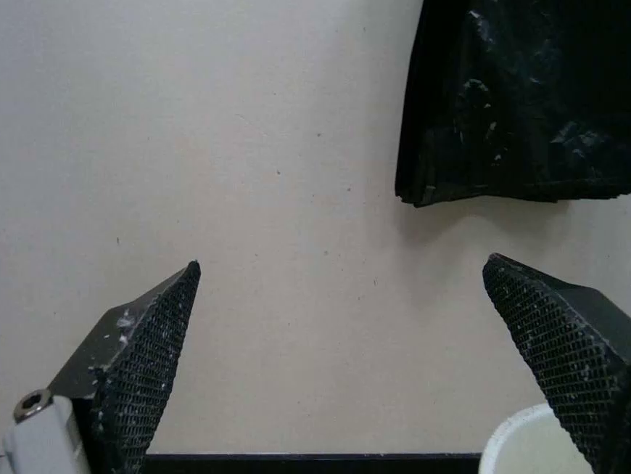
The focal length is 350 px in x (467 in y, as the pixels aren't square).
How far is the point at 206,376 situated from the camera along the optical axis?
23.64 inches

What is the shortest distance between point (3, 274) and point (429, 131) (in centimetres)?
68.8

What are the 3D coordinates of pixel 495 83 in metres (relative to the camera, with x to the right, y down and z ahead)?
(0.229, -0.147, 0.449)

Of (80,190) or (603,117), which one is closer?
(603,117)

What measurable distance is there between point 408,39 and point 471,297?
1.039 feet

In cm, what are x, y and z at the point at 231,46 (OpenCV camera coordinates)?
(-12.1, -20.6, 50.8)

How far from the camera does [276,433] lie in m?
0.617

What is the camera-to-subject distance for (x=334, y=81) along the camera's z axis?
0.515 m

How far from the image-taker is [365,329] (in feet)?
1.918

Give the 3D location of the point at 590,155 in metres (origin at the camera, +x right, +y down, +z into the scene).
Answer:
(0.343, -0.076, 0.438)

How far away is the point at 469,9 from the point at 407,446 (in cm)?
52.1

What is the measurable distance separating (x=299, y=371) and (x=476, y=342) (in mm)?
297

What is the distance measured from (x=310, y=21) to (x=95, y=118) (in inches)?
13.43

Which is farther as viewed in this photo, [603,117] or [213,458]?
[213,458]

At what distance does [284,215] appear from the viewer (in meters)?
0.553

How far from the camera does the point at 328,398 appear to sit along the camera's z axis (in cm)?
60.6

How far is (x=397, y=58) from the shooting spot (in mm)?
507

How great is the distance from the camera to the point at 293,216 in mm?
553

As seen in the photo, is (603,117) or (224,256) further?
(224,256)

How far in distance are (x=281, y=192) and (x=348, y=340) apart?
215 mm

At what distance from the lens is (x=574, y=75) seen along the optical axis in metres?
0.426
